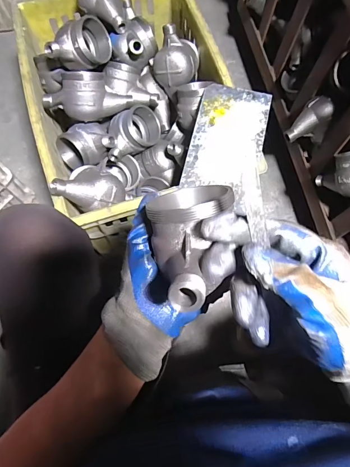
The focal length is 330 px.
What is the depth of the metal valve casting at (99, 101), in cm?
61.7
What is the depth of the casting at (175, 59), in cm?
64.7
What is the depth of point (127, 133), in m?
0.610
